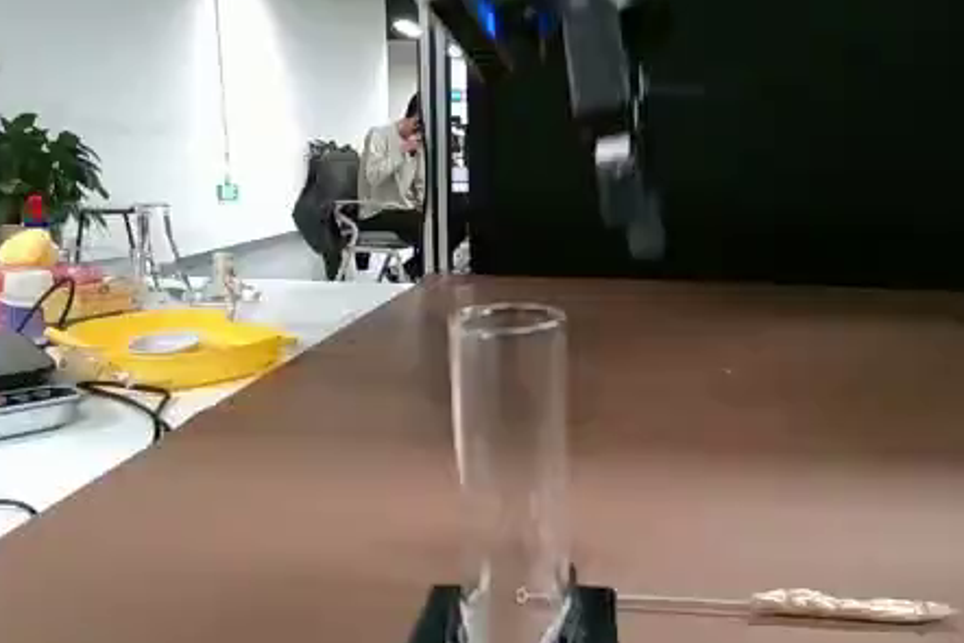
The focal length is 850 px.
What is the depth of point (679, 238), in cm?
133.2
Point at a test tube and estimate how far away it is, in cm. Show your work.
Pixel: (504, 345)
Opposite edges: (463, 585), (568, 584)
Apparent size = sqrt((568 - 463)^2 + (585 - 584)^2) = 105 px
Physical size: about 1.7 cm
Distance from the camera = focal length * physical size / apparent size = 850 * 1.7 / 105 = 13.8 cm
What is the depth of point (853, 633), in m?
0.370
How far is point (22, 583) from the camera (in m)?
0.399
